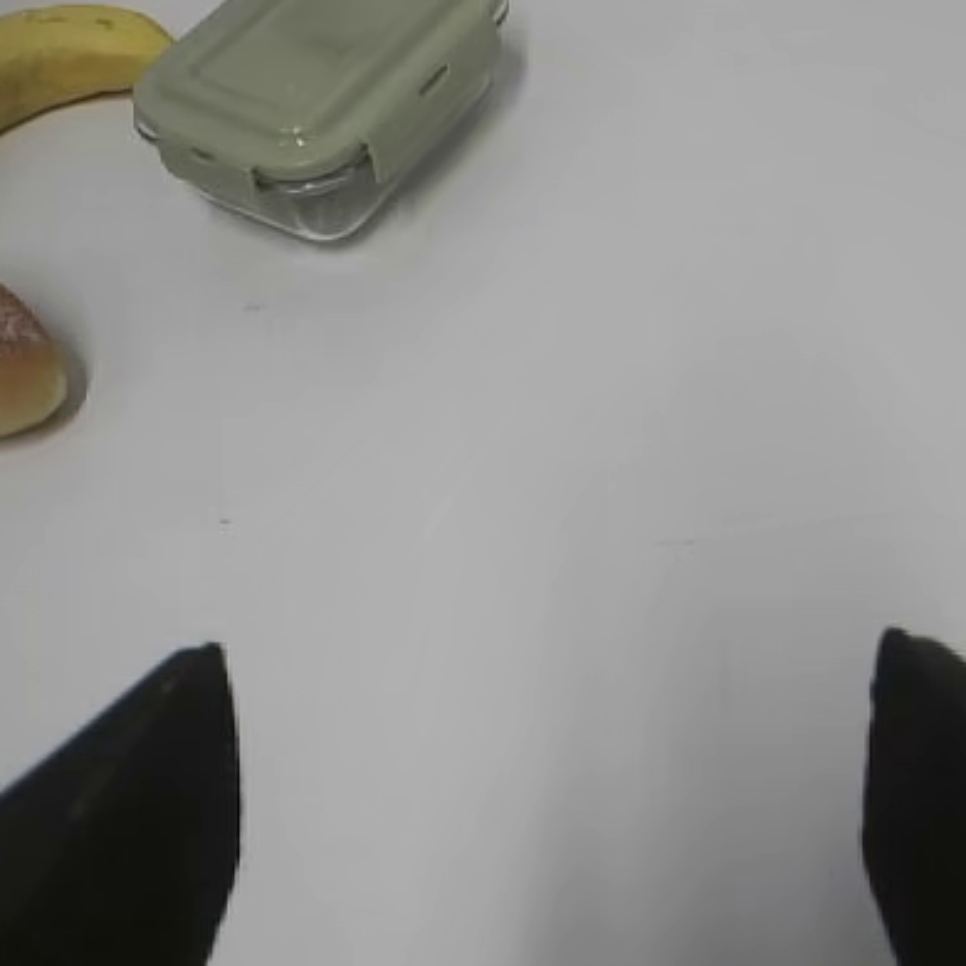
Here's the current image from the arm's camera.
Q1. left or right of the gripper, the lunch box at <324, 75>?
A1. Left.

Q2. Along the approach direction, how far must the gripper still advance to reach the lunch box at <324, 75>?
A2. 37.4 centimeters.

